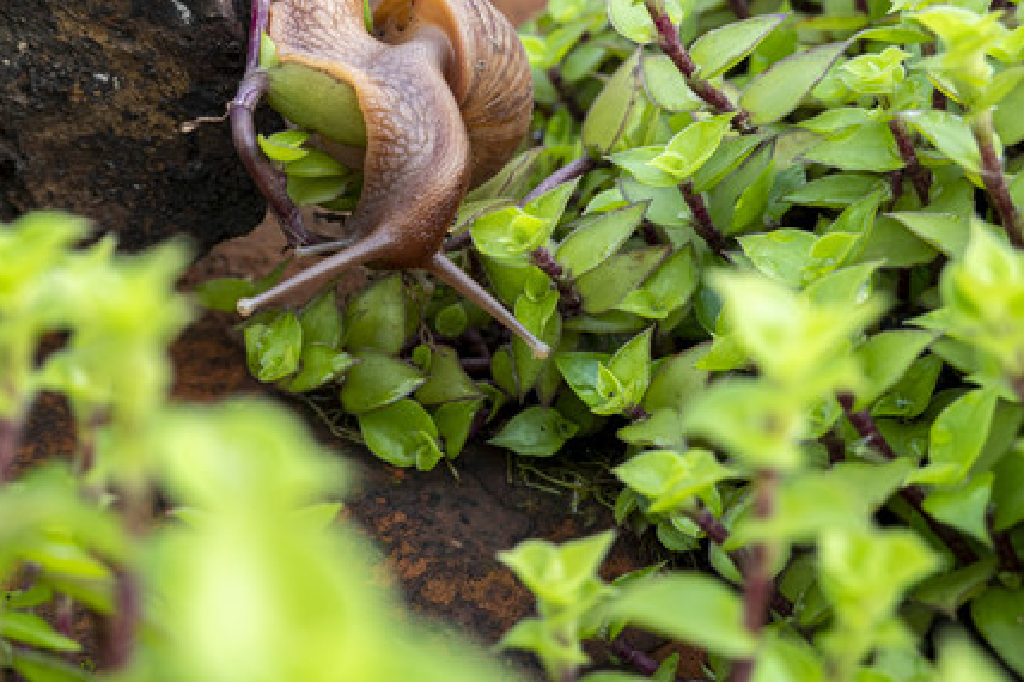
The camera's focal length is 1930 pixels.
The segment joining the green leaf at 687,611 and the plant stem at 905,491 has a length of 0.08 m.
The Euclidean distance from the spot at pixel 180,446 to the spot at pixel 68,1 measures 0.18 m.
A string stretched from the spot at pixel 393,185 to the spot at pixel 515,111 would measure 0.04 m.
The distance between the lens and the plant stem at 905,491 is 0.30 m.
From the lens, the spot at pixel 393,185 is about 0.37 m away.
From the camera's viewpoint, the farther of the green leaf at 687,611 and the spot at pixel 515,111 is the spot at pixel 515,111.
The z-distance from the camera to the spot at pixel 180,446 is 0.20 m.
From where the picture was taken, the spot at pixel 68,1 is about 0.37 m away.
